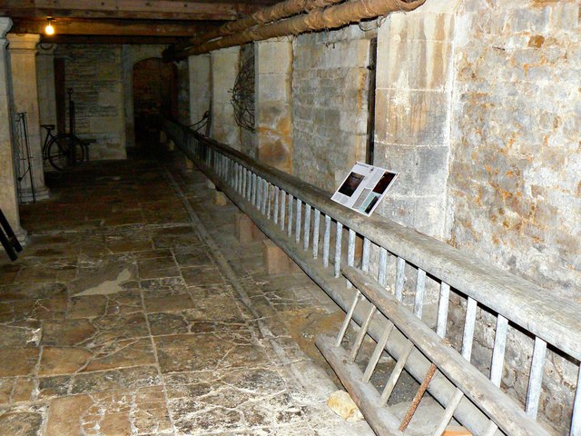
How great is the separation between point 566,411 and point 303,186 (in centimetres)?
274

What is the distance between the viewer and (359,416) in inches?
140

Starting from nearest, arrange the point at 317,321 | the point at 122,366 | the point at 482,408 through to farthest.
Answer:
1. the point at 482,408
2. the point at 122,366
3. the point at 317,321

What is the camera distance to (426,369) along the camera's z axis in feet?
10.5

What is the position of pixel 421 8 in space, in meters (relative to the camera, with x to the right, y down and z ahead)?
(0.90, -1.43, 4.04)

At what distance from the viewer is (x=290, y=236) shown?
18.6ft

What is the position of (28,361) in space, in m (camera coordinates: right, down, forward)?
(-1.90, 1.04, 4.29)

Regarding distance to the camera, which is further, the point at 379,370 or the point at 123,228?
the point at 123,228

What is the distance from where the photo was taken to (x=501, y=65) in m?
3.70

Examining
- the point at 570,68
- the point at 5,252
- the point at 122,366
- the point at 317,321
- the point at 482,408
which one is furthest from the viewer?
the point at 5,252

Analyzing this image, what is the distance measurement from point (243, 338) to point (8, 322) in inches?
80.3

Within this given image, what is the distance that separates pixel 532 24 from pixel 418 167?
1.25m

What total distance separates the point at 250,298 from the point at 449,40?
289 cm

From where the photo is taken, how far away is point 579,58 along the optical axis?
3096 millimetres

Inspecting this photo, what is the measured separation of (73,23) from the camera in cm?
1028

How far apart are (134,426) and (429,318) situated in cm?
222

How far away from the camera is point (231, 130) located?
10.7 m

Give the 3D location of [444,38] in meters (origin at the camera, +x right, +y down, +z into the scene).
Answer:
(1.08, -1.25, 4.12)

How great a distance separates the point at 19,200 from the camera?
10.1 metres

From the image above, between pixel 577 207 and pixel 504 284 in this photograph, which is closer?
pixel 504 284

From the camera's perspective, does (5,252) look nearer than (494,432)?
No

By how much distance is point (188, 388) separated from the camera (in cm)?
390

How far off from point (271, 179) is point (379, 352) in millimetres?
2968
